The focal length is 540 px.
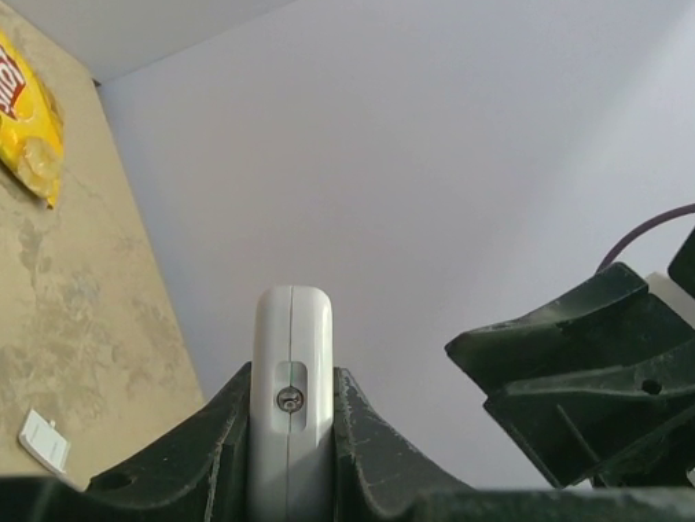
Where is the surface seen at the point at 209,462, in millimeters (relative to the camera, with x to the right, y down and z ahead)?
(-21, 31, 80)

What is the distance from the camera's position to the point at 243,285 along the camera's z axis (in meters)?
0.80

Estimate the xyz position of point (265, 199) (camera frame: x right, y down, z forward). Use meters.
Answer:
(-0.124, -0.092, 0.812)

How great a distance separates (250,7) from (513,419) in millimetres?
771

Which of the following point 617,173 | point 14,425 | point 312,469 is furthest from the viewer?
point 617,173

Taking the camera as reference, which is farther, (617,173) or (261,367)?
(617,173)

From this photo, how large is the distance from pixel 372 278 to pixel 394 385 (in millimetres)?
159

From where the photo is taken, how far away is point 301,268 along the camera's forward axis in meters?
0.80

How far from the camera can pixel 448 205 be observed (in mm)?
794

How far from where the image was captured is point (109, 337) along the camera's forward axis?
55.7cm

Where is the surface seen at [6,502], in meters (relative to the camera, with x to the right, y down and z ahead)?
(-0.021, 0.015, 0.031)

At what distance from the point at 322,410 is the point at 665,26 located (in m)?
0.91

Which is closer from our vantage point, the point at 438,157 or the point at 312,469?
the point at 312,469

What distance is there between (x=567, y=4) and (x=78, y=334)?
2.616ft

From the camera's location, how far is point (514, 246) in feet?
2.56

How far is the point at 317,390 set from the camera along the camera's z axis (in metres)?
0.11

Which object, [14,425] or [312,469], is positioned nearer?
[312,469]

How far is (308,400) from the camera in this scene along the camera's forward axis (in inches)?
4.14

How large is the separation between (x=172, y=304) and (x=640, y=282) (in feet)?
2.19

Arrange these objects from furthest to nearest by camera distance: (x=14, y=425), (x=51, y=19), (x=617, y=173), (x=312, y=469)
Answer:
(x=617, y=173)
(x=51, y=19)
(x=14, y=425)
(x=312, y=469)

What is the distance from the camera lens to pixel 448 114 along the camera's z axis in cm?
80.8

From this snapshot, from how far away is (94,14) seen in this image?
2.279ft

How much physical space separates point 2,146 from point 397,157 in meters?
0.51
